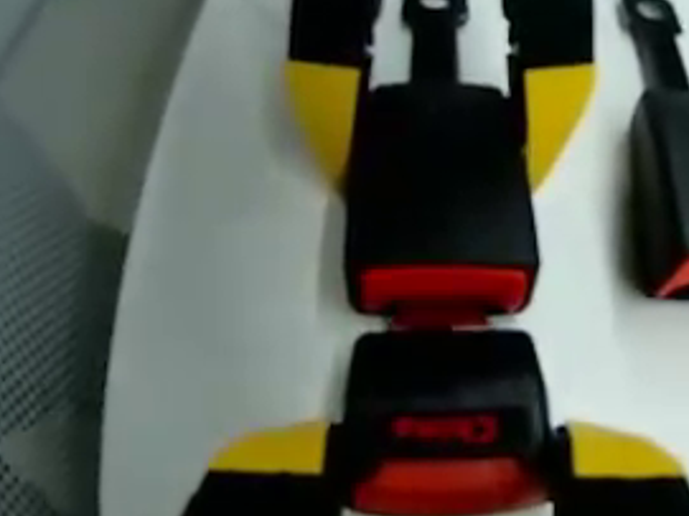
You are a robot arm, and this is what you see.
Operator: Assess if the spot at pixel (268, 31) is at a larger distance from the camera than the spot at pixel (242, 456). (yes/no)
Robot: Yes.
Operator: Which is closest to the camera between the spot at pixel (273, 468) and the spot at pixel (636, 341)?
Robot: The spot at pixel (273, 468).
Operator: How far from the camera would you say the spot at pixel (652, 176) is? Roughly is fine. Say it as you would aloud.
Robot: Six inches.
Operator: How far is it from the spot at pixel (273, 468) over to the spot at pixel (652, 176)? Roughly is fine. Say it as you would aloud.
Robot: Five inches.
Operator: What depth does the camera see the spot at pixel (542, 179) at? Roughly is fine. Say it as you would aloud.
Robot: Six inches.
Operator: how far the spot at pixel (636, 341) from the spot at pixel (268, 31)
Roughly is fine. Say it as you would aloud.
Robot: Seven inches.
